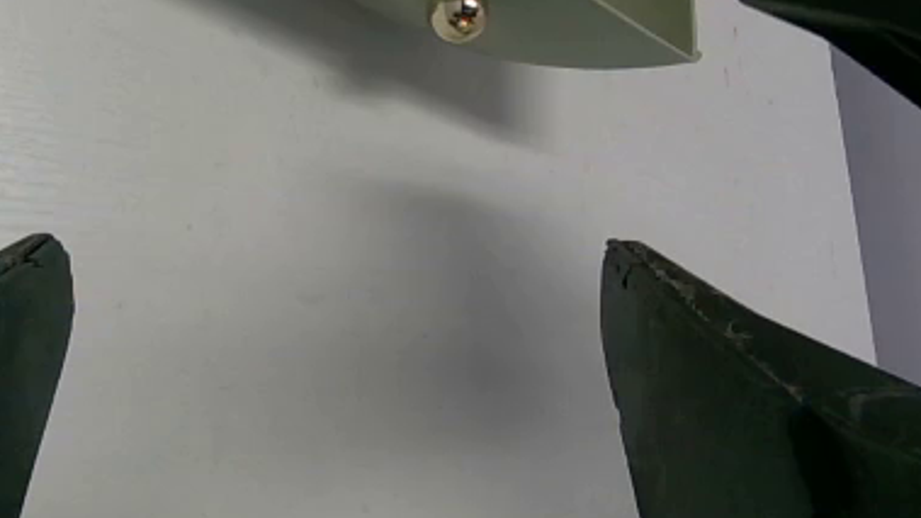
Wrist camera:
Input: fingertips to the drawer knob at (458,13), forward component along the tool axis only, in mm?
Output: 173 mm
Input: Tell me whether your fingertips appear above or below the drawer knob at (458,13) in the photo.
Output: below
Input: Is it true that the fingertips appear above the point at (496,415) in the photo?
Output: yes
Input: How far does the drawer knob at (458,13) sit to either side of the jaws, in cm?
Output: right by 3.7 cm
